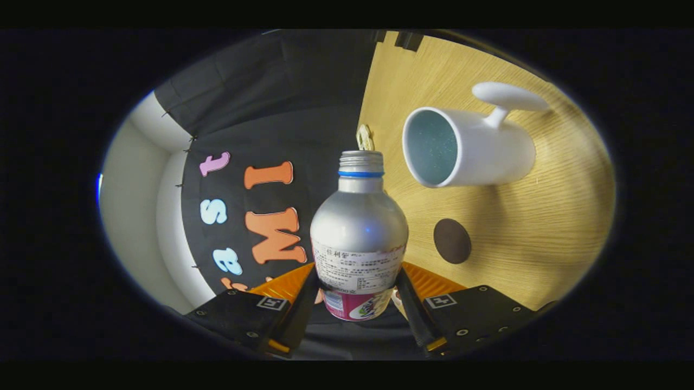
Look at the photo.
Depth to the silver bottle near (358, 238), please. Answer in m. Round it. Maybe 0.09 m.
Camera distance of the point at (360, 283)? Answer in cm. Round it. I'd estimate 10 cm.
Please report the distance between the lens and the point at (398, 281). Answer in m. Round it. 0.11 m.
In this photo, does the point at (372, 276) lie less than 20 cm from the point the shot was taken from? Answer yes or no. yes
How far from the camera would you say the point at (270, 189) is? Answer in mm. That's 670 mm.
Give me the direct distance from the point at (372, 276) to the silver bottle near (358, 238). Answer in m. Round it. Approximately 0.03 m.
